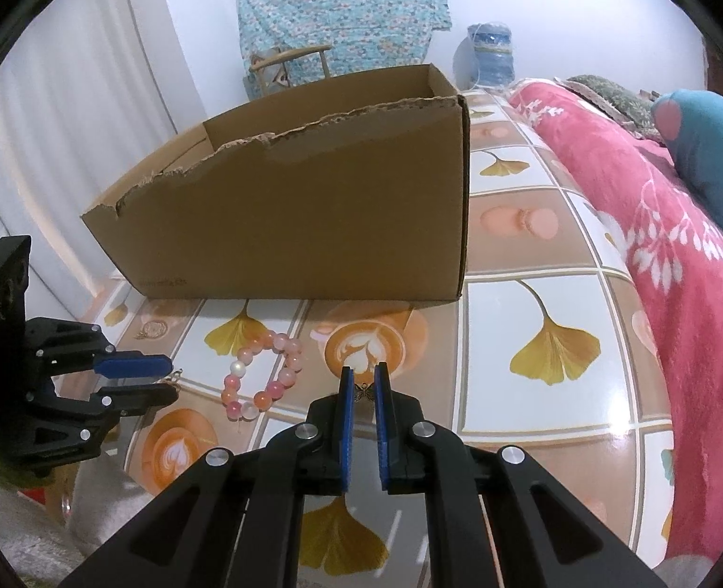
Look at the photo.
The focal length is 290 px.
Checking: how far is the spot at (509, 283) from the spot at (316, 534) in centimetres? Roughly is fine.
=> ~17 cm
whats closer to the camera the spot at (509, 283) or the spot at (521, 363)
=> The spot at (521, 363)
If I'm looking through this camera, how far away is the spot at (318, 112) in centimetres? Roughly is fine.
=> ~28 cm
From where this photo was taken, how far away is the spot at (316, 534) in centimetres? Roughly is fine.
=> ~9 cm
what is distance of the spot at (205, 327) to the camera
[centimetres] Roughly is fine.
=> ~19 cm
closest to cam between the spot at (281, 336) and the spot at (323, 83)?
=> The spot at (281, 336)
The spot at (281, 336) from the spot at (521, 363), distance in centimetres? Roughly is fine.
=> ~13 cm
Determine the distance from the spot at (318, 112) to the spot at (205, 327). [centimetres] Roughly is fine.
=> ~25 cm
